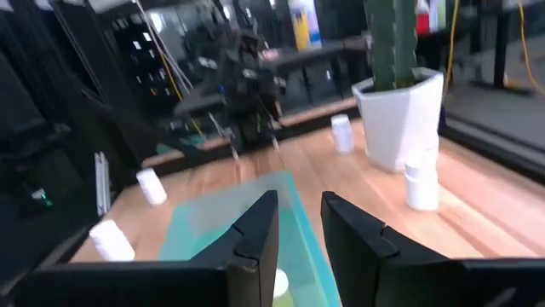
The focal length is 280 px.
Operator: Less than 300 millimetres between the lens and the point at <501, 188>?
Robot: no
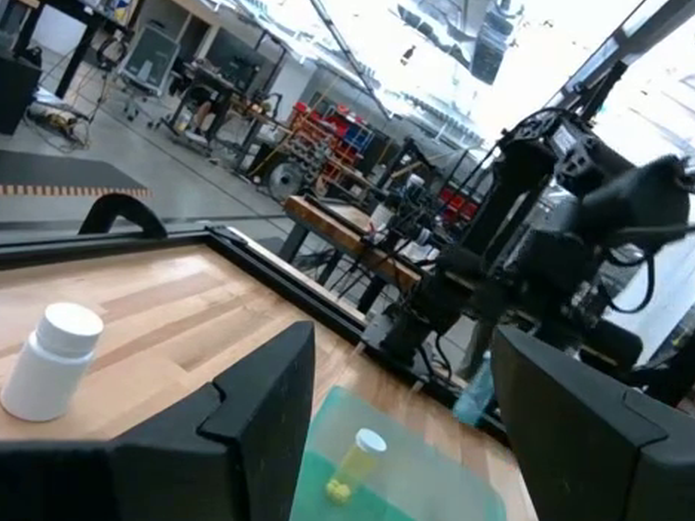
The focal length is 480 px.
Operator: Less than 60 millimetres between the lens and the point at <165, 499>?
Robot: yes
